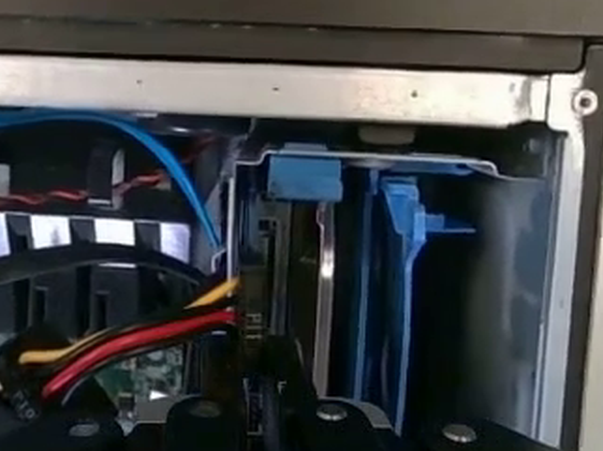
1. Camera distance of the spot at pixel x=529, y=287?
0.188 m
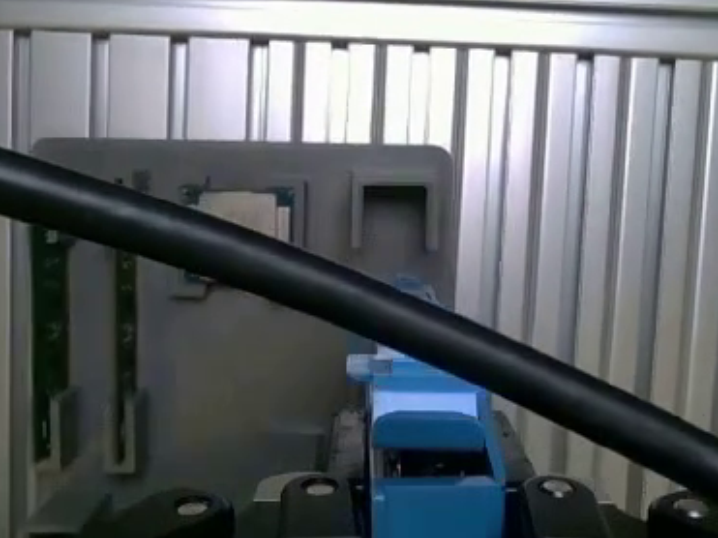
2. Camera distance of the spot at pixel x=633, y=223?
0.375 m
